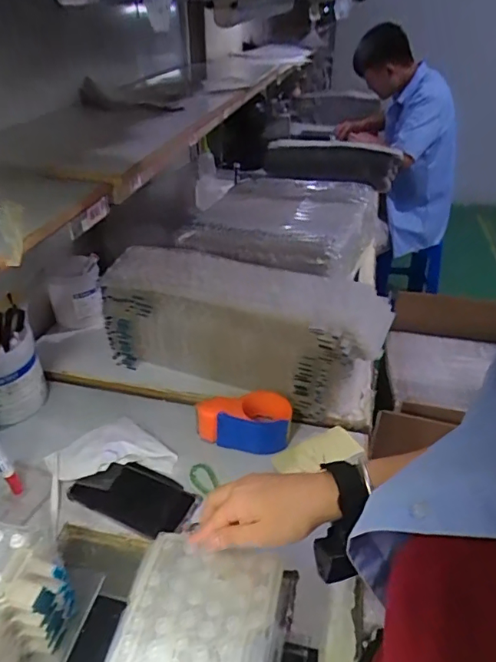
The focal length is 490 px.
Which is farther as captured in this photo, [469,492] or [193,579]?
[193,579]

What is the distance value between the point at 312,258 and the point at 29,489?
2.045 feet

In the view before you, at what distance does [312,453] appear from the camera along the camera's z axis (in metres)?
0.73

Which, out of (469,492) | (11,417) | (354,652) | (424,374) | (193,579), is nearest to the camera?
(469,492)

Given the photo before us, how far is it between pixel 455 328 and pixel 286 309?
109.1cm

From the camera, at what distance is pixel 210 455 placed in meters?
0.73

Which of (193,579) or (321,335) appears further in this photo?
(321,335)

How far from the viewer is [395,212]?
205.6 centimetres

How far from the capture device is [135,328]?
0.86 m

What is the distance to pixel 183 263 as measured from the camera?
2.709 feet

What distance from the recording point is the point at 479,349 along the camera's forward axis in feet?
4.87

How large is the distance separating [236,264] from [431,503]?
0.63 m

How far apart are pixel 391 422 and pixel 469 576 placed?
911 millimetres

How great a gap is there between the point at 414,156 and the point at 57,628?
189.2 cm

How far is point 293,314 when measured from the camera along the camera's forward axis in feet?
2.45

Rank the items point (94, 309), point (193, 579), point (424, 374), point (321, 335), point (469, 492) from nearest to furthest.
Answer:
point (469, 492) < point (193, 579) < point (321, 335) < point (94, 309) < point (424, 374)

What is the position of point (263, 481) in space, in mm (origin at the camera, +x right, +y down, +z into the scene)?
(14, 138, 449)

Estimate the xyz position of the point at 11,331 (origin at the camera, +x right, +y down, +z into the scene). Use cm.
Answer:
(-34.6, 0.1, 71.8)

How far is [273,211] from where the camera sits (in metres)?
1.14

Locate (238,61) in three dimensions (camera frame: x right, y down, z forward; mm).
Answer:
(-35, -985, 1793)

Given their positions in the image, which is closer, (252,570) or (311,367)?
(252,570)

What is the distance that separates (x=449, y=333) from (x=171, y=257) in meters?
1.13

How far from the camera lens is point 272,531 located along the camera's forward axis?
16.56 inches
